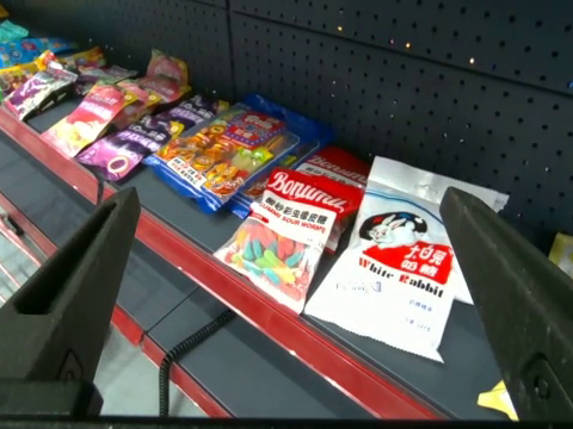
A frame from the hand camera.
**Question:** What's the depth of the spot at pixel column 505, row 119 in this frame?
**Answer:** 48.1 cm.

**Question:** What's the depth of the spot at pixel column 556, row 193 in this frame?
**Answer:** 49.3 cm.

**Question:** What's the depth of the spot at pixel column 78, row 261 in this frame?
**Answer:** 9.0 cm.

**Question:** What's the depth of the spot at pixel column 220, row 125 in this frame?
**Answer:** 62.3 cm.

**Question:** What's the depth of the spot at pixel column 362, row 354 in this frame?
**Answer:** 39.8 cm.

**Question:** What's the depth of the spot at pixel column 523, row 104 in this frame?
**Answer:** 46.1 cm.

